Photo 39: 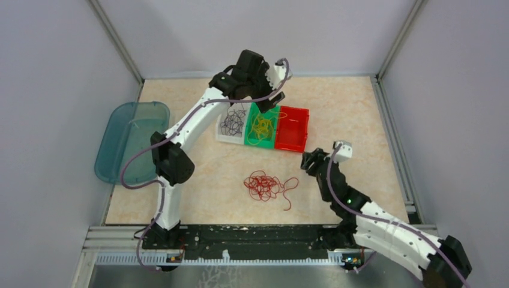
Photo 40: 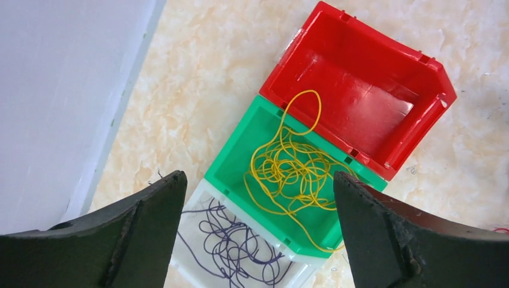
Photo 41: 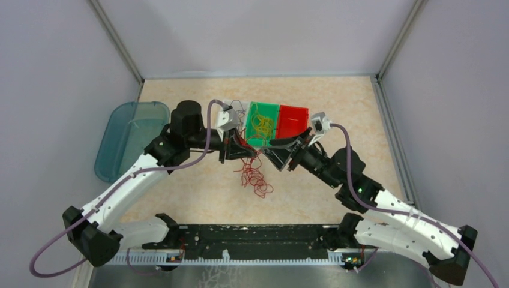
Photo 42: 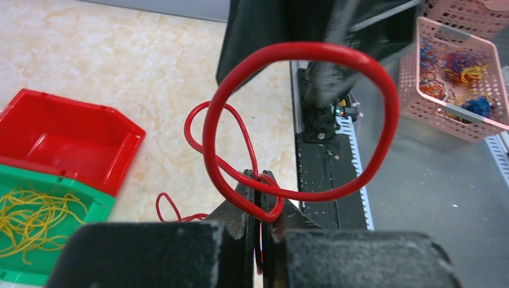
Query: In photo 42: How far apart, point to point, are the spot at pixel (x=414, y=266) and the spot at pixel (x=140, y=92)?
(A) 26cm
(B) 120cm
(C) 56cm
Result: (C) 56cm
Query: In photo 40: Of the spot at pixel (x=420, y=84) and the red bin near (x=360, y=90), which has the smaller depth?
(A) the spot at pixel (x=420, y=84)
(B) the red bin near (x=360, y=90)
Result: (A) the spot at pixel (x=420, y=84)
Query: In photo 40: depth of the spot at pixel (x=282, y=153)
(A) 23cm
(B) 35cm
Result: (B) 35cm
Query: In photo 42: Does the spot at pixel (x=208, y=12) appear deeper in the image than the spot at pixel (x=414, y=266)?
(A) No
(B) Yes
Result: (B) Yes
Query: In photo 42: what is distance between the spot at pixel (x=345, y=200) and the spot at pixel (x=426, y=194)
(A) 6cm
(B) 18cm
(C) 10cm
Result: (B) 18cm
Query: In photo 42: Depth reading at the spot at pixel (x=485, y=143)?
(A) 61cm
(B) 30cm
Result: (A) 61cm
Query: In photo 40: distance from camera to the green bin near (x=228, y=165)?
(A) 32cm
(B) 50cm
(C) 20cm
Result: (A) 32cm
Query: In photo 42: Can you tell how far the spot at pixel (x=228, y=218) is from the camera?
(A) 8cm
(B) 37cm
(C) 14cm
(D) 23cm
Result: (A) 8cm
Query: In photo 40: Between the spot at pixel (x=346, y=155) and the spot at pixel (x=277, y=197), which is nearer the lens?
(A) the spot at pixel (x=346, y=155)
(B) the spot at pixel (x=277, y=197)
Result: (A) the spot at pixel (x=346, y=155)
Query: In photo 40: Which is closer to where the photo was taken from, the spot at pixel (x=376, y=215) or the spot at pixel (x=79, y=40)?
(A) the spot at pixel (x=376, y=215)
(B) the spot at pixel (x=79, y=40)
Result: (A) the spot at pixel (x=376, y=215)
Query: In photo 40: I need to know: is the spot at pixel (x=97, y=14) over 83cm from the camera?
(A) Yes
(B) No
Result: (B) No
